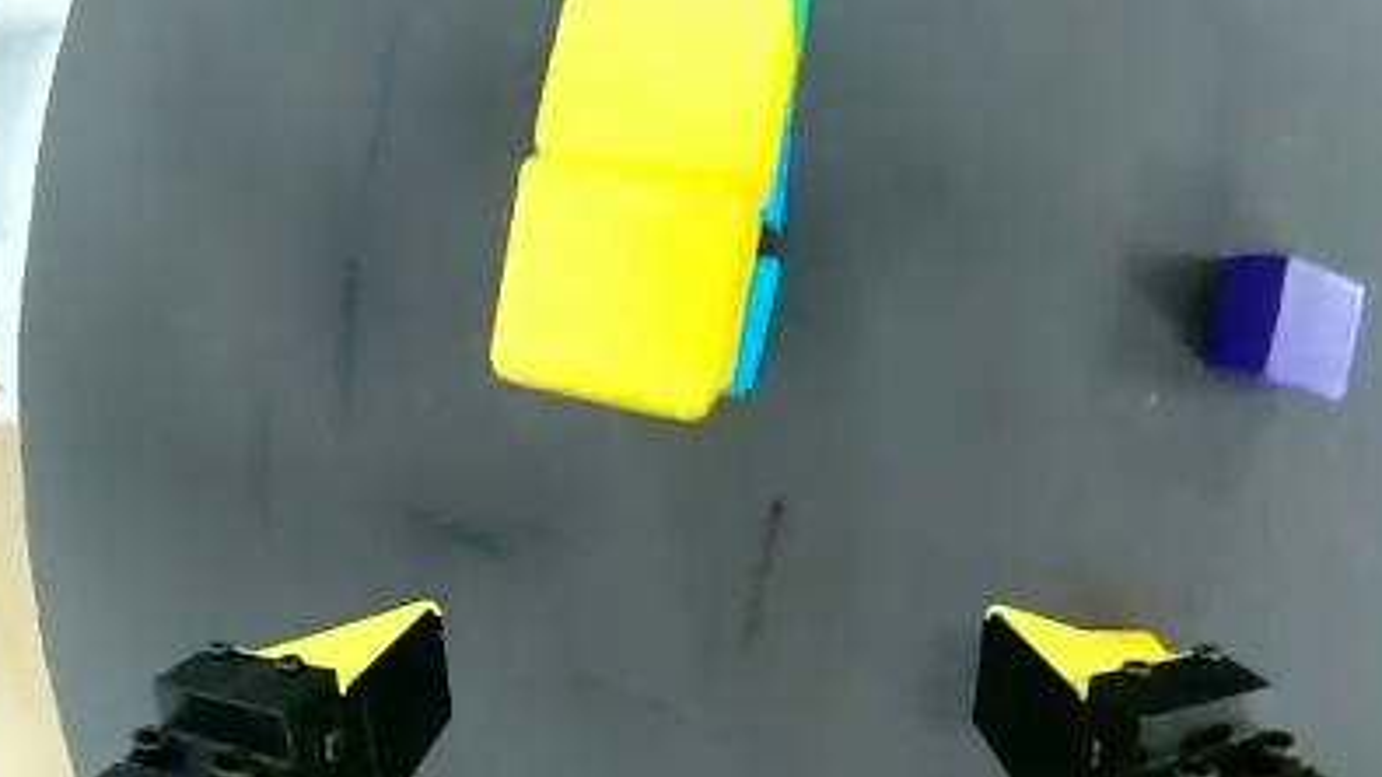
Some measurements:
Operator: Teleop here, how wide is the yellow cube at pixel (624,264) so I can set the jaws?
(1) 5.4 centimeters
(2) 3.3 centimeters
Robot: (2) 3.3 centimeters
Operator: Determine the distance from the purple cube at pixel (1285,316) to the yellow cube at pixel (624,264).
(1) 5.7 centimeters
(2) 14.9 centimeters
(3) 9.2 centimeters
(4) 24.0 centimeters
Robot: (2) 14.9 centimeters
